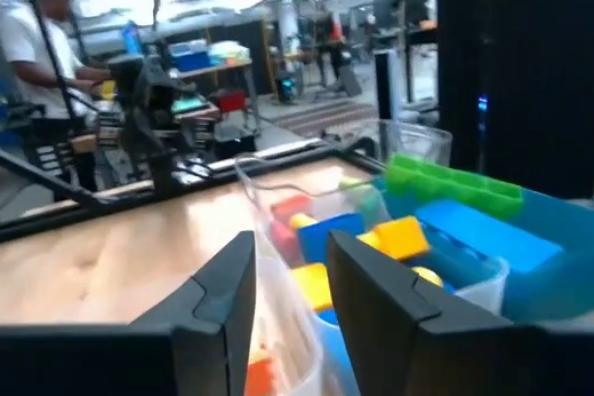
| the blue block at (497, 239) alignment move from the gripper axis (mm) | right by 185, down by 85 |
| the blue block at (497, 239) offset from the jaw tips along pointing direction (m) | 0.17 |
